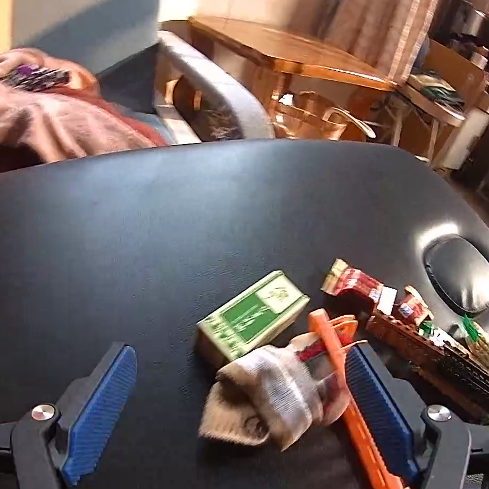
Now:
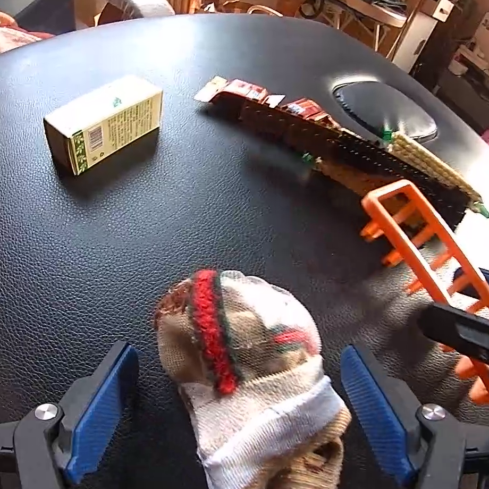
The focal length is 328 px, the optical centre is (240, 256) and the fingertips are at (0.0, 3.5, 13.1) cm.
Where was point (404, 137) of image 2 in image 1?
[482, 331]
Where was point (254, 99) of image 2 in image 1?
[376, 305]
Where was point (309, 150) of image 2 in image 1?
[412, 359]
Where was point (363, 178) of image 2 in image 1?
[449, 386]
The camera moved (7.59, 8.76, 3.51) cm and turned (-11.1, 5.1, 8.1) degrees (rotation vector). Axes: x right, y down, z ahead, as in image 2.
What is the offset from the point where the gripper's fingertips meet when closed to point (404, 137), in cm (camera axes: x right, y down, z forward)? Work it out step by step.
Match in image 1: (482, 331)
Lens distortion: too large to triangulate
Estimated depth: about 21.4 cm
Right of the camera: about 12.4 cm
Down from the camera: about -9.0 cm
From the fingertips = (right, down, depth) - fingertips = (12.4, -9.0, 21.4) - (0.0, 3.5, 13.1) = (12.4, -12.5, 8.3) cm
Between the fingers? no
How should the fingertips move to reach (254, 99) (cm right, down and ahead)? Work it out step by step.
Match in image 1: (376, 305)
Lens distortion: too large to triangulate
Estimated depth: about 21.8 cm
Right of the camera: about 1.1 cm
Down from the camera: about -11.4 cm
From the fingertips = (right, down, depth) - fingertips = (1.1, -11.4, 21.8) - (0.0, 3.5, 13.1) = (1.1, -14.9, 8.7) cm
Between the fingers? no
